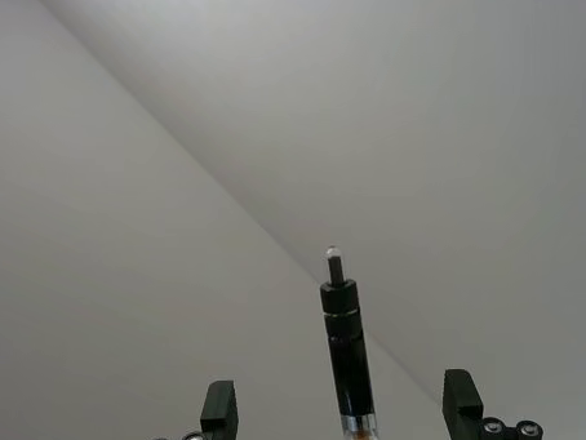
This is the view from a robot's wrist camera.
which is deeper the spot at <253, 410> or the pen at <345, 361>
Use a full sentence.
Between the spot at <253, 410> and the pen at <345, 361>, the more distant from the lens is the spot at <253, 410>.
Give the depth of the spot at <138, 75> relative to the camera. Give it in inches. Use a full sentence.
In this image, the depth of the spot at <138, 75> is roughly 28.7 inches.
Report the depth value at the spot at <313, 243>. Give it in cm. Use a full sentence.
Seen from the camera, the spot at <313, 243> lies at a depth of 73.4 centimeters.
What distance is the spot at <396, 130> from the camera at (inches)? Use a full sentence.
From the viewpoint of this photo, the spot at <396, 130> is 17.9 inches away.
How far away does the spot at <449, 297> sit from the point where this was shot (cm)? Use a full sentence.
From where the picture was taken, the spot at <449, 297> is about 58.4 centimeters away.
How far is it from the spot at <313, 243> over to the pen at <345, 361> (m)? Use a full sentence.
As the crow flies, the spot at <313, 243> to the pen at <345, 361> is 0.585 meters.
